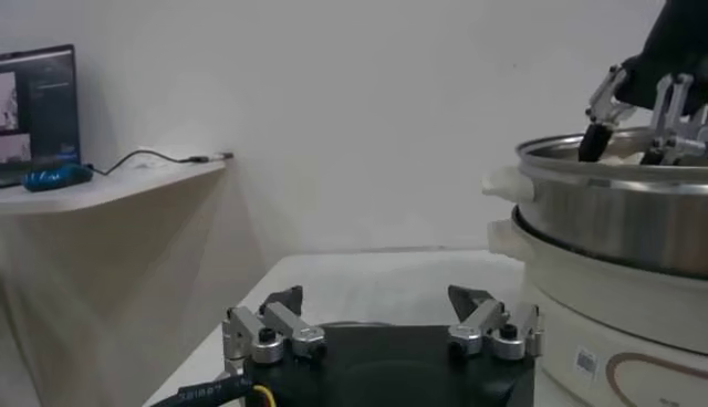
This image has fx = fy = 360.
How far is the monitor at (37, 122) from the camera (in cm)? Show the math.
Real size ≈ 22.4 cm
Endpoints: (34, 51), (40, 163)
Size in pixels = √((40 - 34)² + (163 - 51)²) = 112 px
Depth = focal length · real size / size in pixels = 360 · 22.4 / 112 = 72.0 cm
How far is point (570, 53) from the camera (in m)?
0.578
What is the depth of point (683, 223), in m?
0.222
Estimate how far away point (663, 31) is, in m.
0.288
